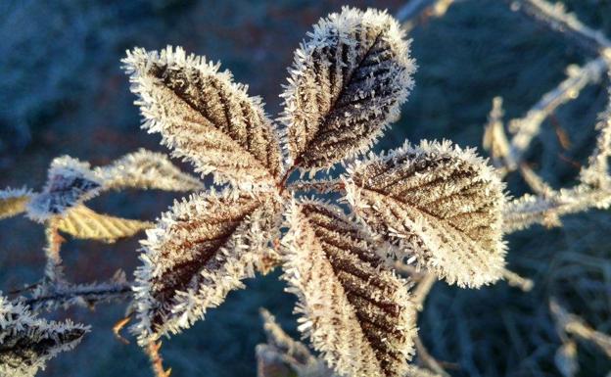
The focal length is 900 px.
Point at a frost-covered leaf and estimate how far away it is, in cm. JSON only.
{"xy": [345, 86], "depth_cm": 20.6}
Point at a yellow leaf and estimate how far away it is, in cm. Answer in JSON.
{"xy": [98, 225], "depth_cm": 25.2}
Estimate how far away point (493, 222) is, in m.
0.200
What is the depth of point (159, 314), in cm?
18.6
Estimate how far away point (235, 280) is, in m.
0.188
